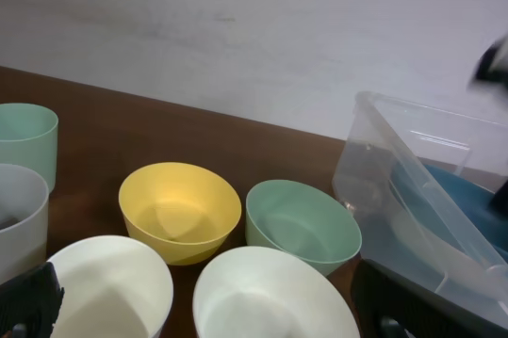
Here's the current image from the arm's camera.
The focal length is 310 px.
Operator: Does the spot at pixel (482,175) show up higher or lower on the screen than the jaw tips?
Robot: In the photo, the spot at pixel (482,175) appears higher than the jaw tips.
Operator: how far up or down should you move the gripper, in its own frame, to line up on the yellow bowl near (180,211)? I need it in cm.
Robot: Shift 12 cm down.
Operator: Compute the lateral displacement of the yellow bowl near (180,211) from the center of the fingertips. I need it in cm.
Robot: 3 cm left.
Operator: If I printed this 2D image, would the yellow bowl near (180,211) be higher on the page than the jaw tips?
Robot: Yes.
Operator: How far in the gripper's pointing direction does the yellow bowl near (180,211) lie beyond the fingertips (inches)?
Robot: About 9 in, forward only.
